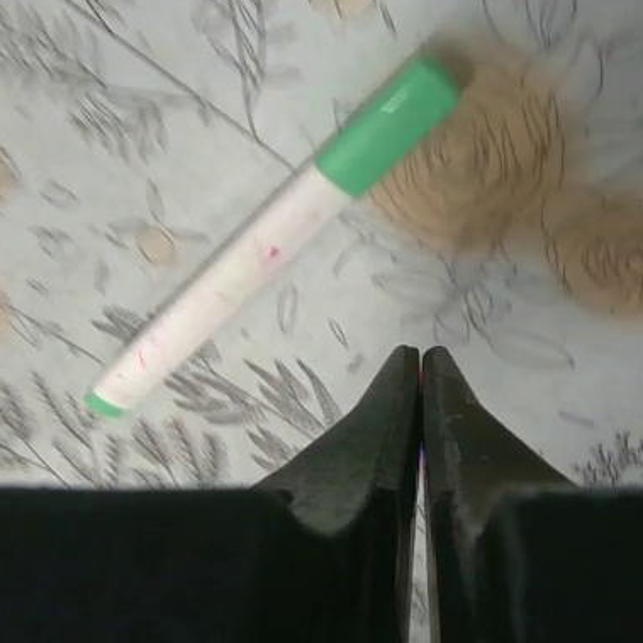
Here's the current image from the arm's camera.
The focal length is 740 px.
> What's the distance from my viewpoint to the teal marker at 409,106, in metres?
Estimated at 0.145 m.
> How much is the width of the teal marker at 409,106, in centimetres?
1.2 cm, roughly.
